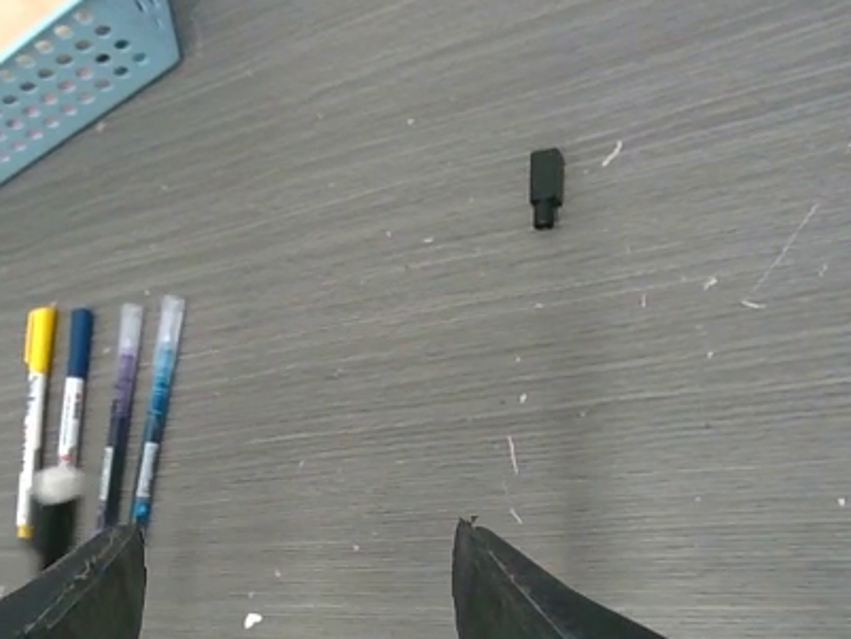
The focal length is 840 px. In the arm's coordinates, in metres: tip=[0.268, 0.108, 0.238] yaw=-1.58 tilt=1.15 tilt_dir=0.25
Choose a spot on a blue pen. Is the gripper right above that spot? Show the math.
Blue pen: pixel (170, 321)
Where the gripper would land: (572, 579)
Offset right in the picture ≈ -0.204 m
Offset up in the picture ≈ 0.145 m
Picture right, in the arm's axes = (cos(yaw), sin(yaw)) = (cos(-1.58), sin(-1.58)) = (-0.009, -1.000)
Picture up, in the arm's axes = (-sin(yaw), cos(yaw)) = (1.000, -0.009)
Move = offset right × picture right + offset up × picture up = -0.204 × (-0.009, -1.000) + 0.145 × (1.000, -0.009) = (0.147, 0.203) m
Target = tip + move = (0.268, 0.108) + (0.147, 0.203) = (0.415, 0.311) m
Distance to move = √(0.147² + 0.203²) = 0.251 m
Lined up (within 0.02 m)? 0.251 ≥ 0.02, so no
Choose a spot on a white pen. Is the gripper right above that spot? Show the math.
White pen: pixel (43, 319)
Where the gripper would land: (572, 579)
Offset right in the picture ≈ -0.301 m
Offset up in the picture ≈ 0.162 m
Picture right, in the arm's axes = (cos(yaw), sin(yaw)) = (cos(-1.58), sin(-1.58)) = (-0.009, -1.000)
Picture up, in the arm's axes = (-sin(yaw), cos(yaw)) = (1.000, -0.009)
Move = offset right × picture right + offset up × picture up = -0.301 × (-0.009, -1.000) + 0.162 × (1.000, -0.009) = (0.165, 0.300) m
Target = tip + move = (0.268, 0.108) + (0.165, 0.300) = (0.433, 0.408) m
Distance to move = √(0.165² + 0.300²) = 0.342 m
Lined up (within 0.02 m)? 0.342 ≥ 0.02, so no
